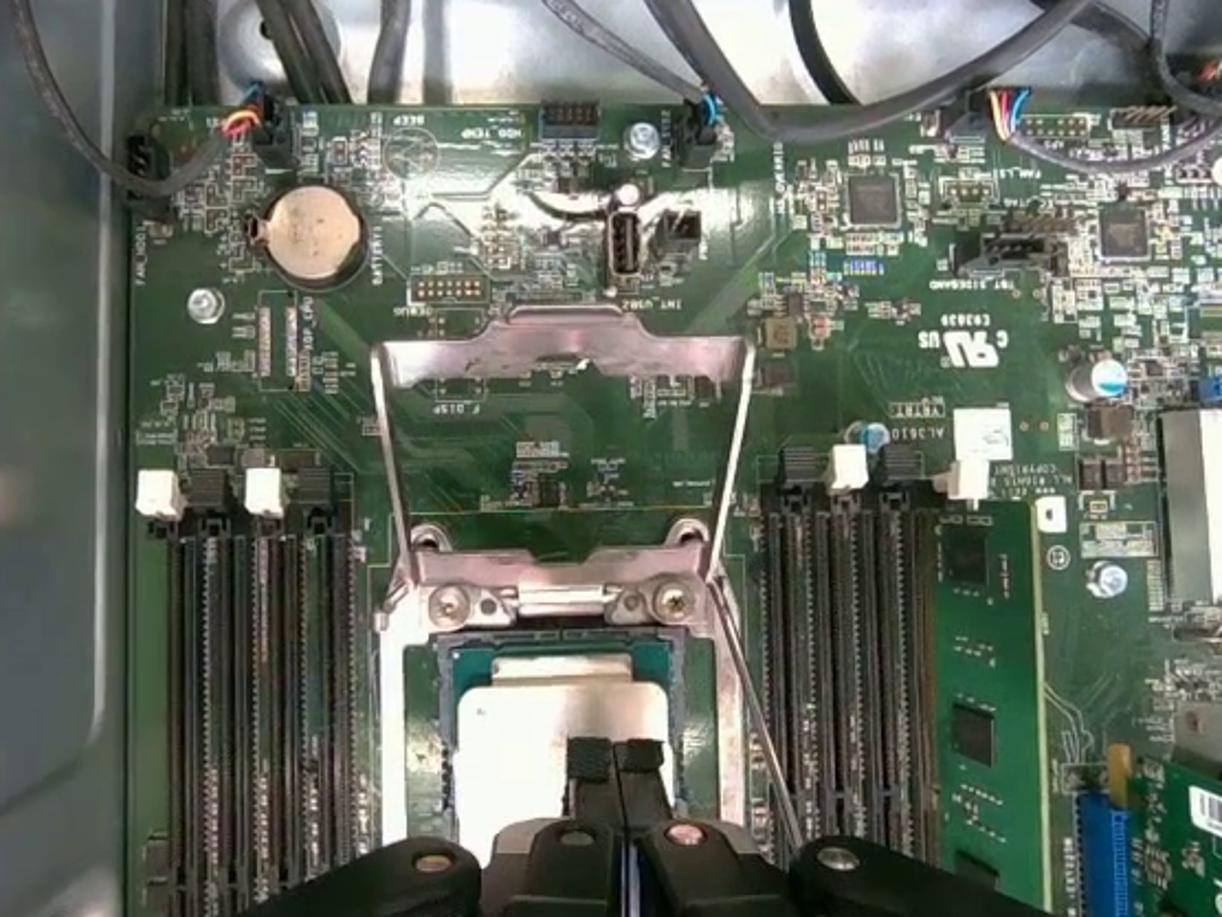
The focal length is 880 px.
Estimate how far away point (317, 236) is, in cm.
18.1
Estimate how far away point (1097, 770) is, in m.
0.188
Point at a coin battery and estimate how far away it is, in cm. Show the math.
Location: (310, 231)
Opposite edges: (276, 197), (355, 276)
Size in pixels = sqrt((355 - 276)^2 + (276 - 197)^2) = 112 px
Actual size: about 2.3 cm
Depth = focal length * actual size / size in pixels = 880 * 2.3 / 112 = 18.1 cm
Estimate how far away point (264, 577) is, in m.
0.179
